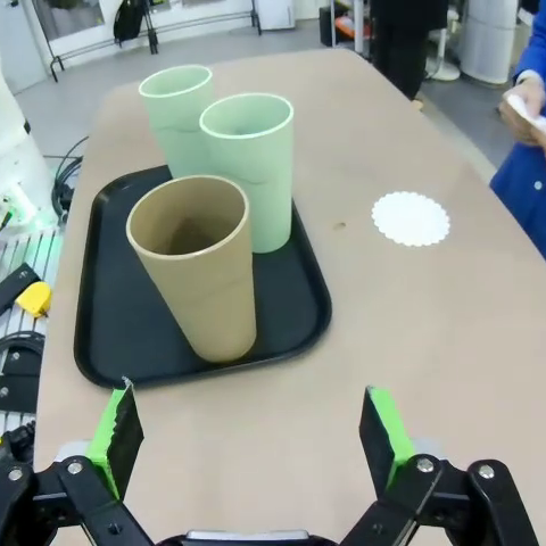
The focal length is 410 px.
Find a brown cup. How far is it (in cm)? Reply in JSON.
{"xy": [193, 266], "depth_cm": 25.7}
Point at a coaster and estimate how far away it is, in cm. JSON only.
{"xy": [411, 218], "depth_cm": 46.6}
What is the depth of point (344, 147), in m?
0.573
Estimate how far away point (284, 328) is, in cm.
39.2
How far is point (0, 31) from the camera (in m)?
2.858
